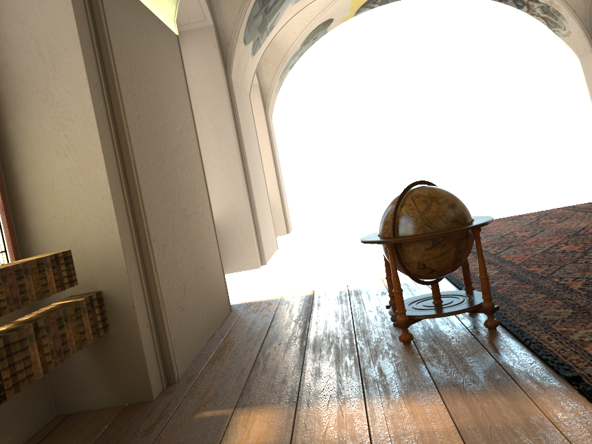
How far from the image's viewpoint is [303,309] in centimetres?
793

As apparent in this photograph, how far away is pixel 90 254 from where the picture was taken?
5.23m

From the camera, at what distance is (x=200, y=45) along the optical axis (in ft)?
42.2

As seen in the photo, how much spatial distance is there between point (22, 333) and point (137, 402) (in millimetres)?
1700

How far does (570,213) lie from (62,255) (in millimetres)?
10781

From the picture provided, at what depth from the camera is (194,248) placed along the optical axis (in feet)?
24.1

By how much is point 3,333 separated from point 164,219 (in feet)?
8.68

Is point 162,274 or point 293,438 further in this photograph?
point 162,274

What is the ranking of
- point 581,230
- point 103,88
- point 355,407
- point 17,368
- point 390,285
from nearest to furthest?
point 17,368
point 355,407
point 103,88
point 390,285
point 581,230

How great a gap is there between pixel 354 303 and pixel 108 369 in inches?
135

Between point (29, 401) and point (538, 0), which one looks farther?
point (538, 0)

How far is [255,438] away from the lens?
405cm

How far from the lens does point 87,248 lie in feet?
17.1

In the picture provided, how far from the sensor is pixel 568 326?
5.13 meters

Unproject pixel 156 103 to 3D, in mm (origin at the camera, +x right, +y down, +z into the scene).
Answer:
(-1559, -1328, 6820)

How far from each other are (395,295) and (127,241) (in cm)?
245

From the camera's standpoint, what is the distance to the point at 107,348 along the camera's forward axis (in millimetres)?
5274

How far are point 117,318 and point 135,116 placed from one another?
1.99 metres

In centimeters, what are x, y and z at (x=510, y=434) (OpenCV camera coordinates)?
(122, 121, 344)

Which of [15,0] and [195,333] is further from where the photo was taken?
[195,333]

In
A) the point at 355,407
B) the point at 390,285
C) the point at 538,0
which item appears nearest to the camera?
the point at 355,407

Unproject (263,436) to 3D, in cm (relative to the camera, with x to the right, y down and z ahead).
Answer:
(-22, 144, 405)

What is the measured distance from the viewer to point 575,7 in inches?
781
